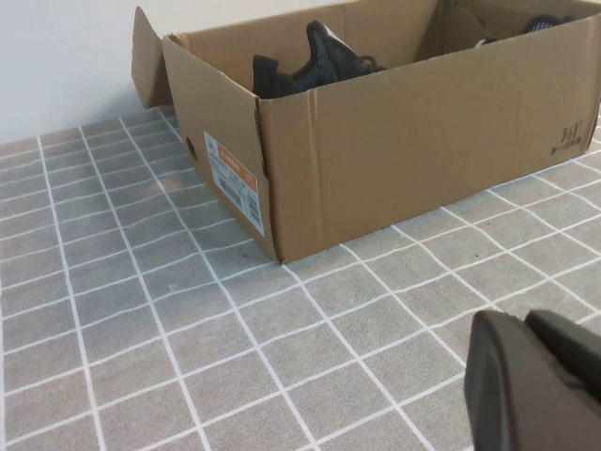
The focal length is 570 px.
Along the camera's viewing axis, the box near 422,150 is 16.8 inches out.
Comparing how far the spot at pixel 314,127 and the spot at pixel 520,179 are from the camera, the farther is the spot at pixel 520,179.
From the lens, the spot at pixel 150,250 is about 17.9 inches away.
The camera depth at the spot at pixel 17,157 is 25.2 inches.
The spot at pixel 513,261 lies at roughly 15.7 inches from the camera.
The distance between the camera and the spot at pixel 584,147 comes out to 20.4 inches.
